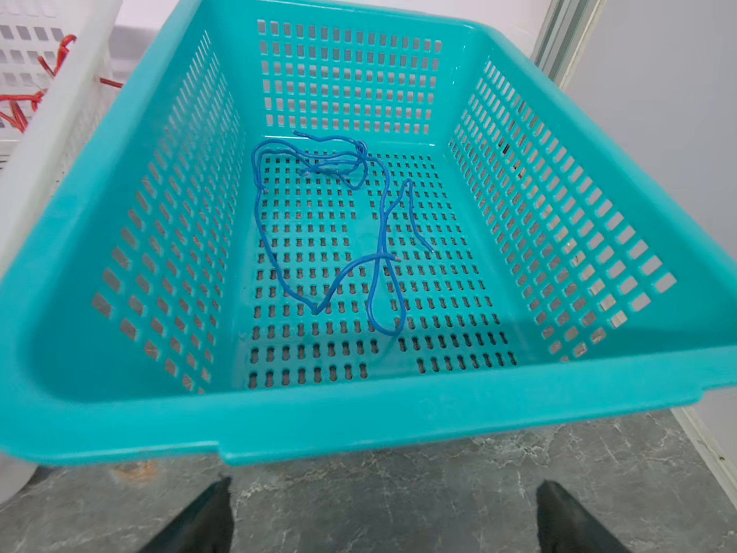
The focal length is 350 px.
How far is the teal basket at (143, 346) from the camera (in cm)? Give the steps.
Real span: about 25.9 cm
Edge pixels: (32, 231), (702, 231)
Span in pixels = 702 - 32 = 670 px
Distance from the camera = focal length * real span / span in pixels = 350 * 25.9 / 670 = 13.5 cm
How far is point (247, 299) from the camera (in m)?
0.23
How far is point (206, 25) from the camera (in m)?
0.26
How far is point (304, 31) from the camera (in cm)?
30.4
